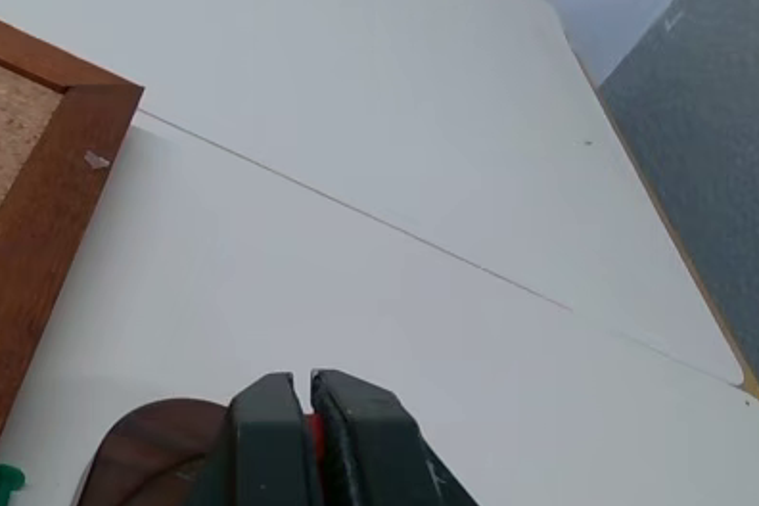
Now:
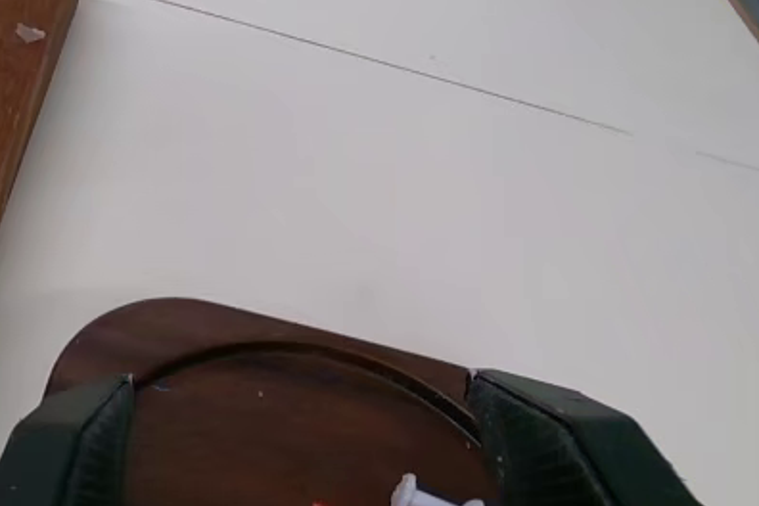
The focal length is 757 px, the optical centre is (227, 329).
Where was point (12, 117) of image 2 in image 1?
[78, 233]
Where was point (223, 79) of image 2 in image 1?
[243, 219]
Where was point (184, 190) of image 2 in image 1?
[205, 313]
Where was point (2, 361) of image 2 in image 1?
[46, 442]
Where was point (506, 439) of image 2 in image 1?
on the gripper
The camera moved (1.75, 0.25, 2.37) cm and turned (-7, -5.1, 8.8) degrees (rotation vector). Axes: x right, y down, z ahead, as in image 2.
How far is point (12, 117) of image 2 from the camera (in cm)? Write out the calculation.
Same point in image 1: (78, 233)
Lens distortion: small
With the camera's turn undone = (78, 233) rotated by (7, 5.1, -8.8) degrees = (124, 159)
Parallax in x = 124 − 12 = 112 px
Pixels from centre = 124 − 227 = -103 px
Depth = (focal length × move right − pixels from centre × move ahead) ÷ parallax = (757 × 1.75 − (-103) × 2.37) ÷ 112 = (1324.75 − (-244.11)) ÷ 112 = 1568.86 ÷ 112 = 14.0 cm
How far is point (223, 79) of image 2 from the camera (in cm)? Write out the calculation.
Same point in image 1: (243, 219)
Lens distortion: small
With the camera's turn undone = (243, 219) rotated by (7, 5.1, -8.8) degrees = (287, 115)
Parallax in x = 287 − 223 = 64 px
Pixels from centre = 287 − 227 = 60 px
Depth = (focal length × move right − pixels from centre × move ahead) ÷ parallax = (757 × 1.75 − 60 × 2.37) ÷ 64 = (1324.75 − 142.2) ÷ 64 = 1182.55 ÷ 64 = 18.5 cm
